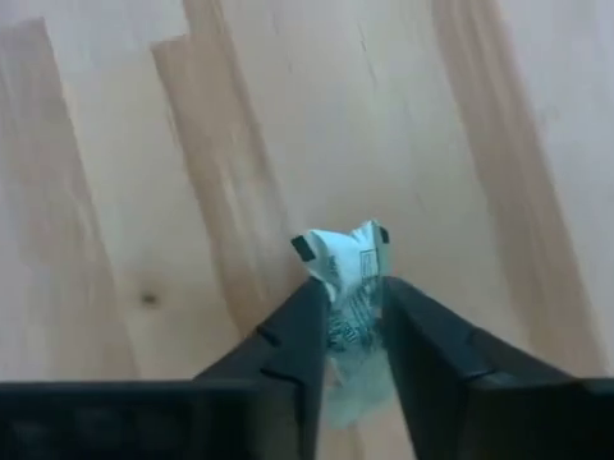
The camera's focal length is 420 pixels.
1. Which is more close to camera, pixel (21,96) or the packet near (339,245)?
The packet near (339,245)
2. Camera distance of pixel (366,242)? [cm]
11.4 cm
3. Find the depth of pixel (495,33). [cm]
11.3 cm
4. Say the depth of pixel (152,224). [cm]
12.5 cm
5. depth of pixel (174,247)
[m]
0.125 m
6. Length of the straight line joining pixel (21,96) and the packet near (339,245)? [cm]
10.9 cm
